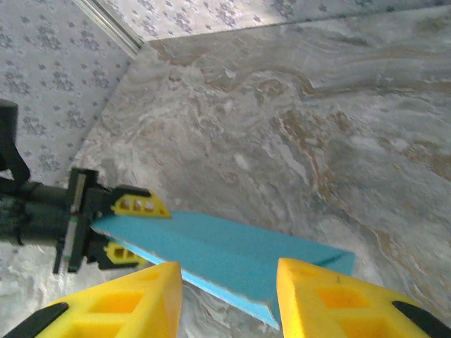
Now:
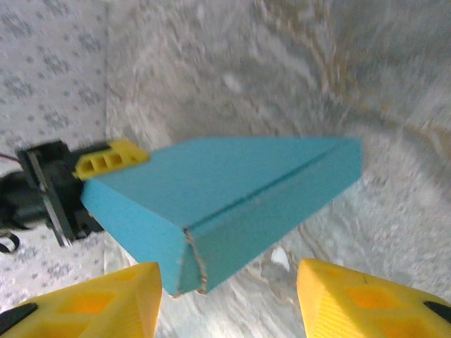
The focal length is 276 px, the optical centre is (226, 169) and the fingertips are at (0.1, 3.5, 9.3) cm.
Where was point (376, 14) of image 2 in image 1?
[353, 158]
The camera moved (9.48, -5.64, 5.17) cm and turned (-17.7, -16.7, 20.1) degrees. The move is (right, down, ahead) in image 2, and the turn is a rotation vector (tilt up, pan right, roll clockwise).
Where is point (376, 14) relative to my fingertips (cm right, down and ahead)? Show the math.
Same point in image 1: (353, 158)
Lens distortion: small
Without the rotation = (353, 158) rotated by (17.7, 16.7, -20.1) degrees = (455, -19)
Parallax in x = 455 − 376 = 79 px
Pixels from centre = 455 − 226 = 229 px
Depth = (focal length × move right − pixels from centre × move ahead) / parallax = (276 × 9.48 − 229 × 5.17) / 79 = (2616.48 − 1183.93) / 79 = 1432.55 / 79 = 18.1 cm
Right of the camera ≈ 9.9 cm
Down from the camera ≈ -10.3 cm
Offset = (right, down, depth) − fingertips = (9.9, -10.3, 18.1) − (0.1, 3.5, 9.3) = (9.8, -13.8, 8.8) cm
Between the fingers? no
